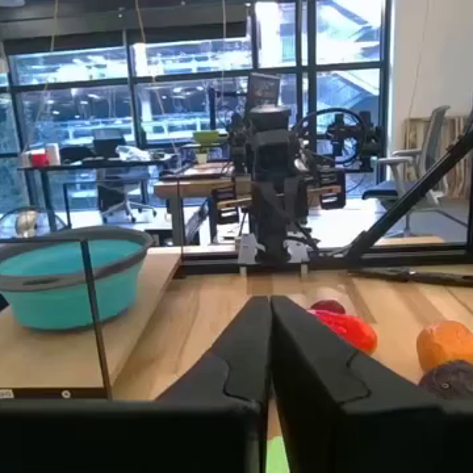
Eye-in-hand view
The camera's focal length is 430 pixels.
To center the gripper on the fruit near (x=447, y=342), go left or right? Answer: right
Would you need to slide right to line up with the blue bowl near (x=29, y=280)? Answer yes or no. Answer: no
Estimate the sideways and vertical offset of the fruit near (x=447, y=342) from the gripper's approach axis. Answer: right: 7.5 inches; down: 6.8 inches
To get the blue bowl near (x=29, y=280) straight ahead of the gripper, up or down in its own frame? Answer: down
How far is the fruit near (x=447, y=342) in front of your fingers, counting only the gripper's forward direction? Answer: 9.8 inches
